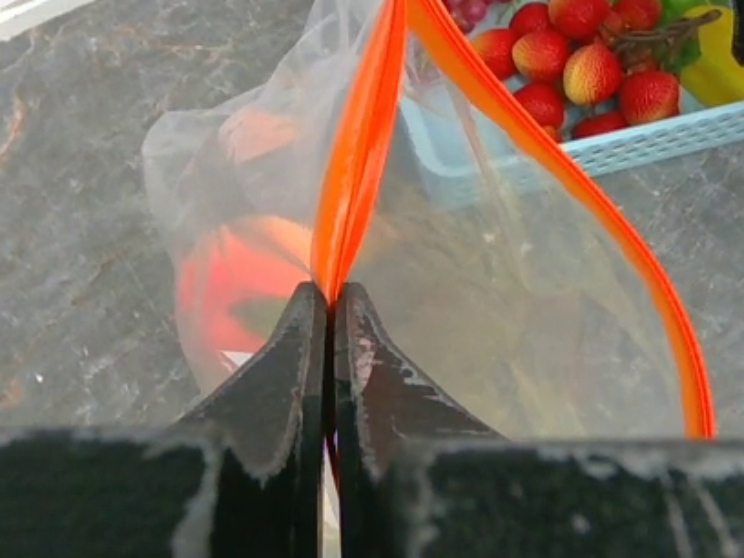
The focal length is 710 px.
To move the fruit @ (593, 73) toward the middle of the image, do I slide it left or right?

left

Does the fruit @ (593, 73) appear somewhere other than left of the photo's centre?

yes

